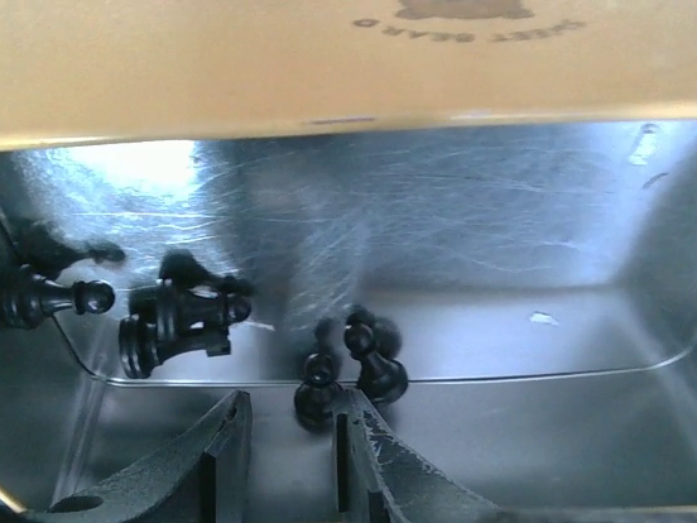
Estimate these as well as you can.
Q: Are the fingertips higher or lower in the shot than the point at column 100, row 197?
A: lower
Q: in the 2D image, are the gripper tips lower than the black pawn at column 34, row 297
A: yes
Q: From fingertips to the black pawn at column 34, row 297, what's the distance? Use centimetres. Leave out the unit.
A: 7.0
